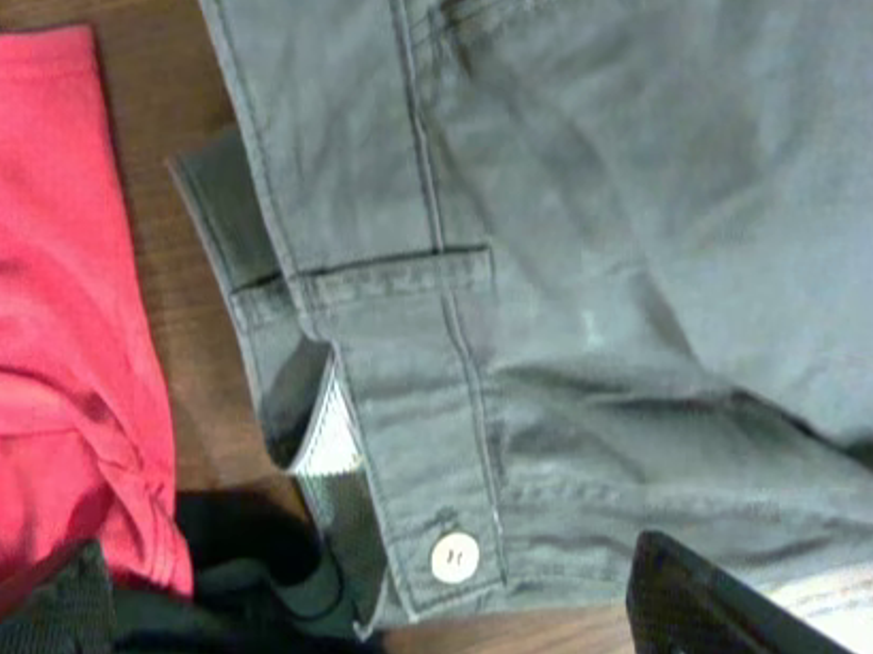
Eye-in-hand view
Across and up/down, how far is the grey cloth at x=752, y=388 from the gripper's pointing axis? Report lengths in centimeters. 12.0 centimeters to the right; 4.1 centimeters down
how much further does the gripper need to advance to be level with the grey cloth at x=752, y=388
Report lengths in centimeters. 11.7 centimeters
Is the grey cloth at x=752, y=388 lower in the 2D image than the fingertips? no
